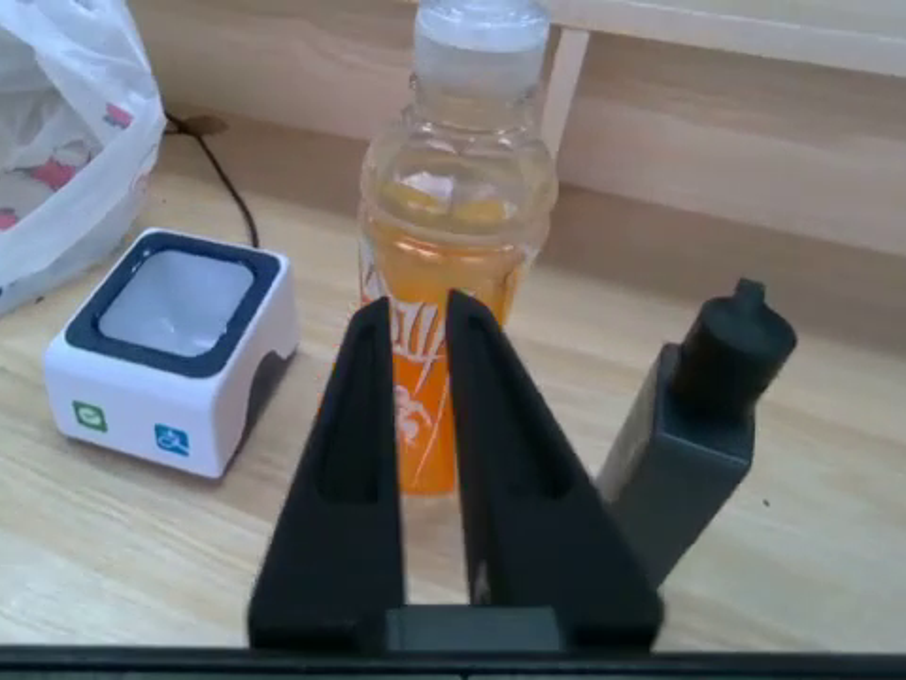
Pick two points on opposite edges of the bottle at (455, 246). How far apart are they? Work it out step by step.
Real size ≈ 6.1 cm
Edge pixels: (361, 246), (538, 246)
Size in the image = 538 - 361 = 177 px
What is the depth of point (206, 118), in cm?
62.3
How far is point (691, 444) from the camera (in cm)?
20.6
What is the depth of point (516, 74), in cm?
17.1
